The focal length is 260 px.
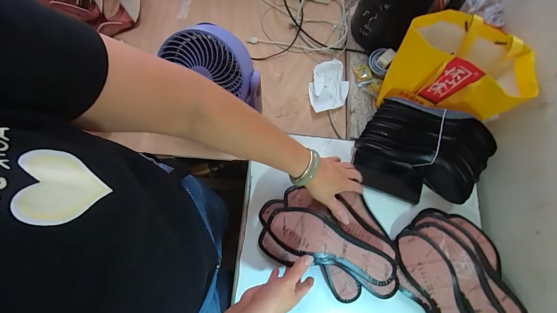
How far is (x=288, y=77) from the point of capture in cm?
71.1

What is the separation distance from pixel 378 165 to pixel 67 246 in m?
0.622

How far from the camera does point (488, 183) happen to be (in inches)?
20.68

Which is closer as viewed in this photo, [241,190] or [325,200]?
[325,200]

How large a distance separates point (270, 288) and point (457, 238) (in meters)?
0.364

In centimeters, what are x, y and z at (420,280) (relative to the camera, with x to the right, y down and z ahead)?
(26.4, 23.1, 48.0)

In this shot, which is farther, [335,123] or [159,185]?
[335,123]

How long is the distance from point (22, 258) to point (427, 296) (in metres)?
0.653

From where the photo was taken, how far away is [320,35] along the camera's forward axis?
755mm

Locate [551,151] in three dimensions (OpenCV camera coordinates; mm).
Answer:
(479, -9, 452)

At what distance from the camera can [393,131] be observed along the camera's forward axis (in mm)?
539

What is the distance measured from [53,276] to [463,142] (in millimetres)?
733

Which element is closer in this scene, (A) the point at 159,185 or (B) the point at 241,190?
(A) the point at 159,185

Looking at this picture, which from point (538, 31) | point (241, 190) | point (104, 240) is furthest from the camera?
point (241, 190)

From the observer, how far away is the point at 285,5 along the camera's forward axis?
0.776 metres

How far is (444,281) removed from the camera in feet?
1.505

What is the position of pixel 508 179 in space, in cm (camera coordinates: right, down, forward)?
(44.3, 4.5, 49.5)

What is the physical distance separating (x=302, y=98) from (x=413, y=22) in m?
0.295

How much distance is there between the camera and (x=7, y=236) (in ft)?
1.144

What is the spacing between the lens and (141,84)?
24.2cm

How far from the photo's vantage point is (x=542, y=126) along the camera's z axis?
47.1 centimetres

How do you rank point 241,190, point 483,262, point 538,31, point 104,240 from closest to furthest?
point 104,240
point 483,262
point 538,31
point 241,190

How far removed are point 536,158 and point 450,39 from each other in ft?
0.915
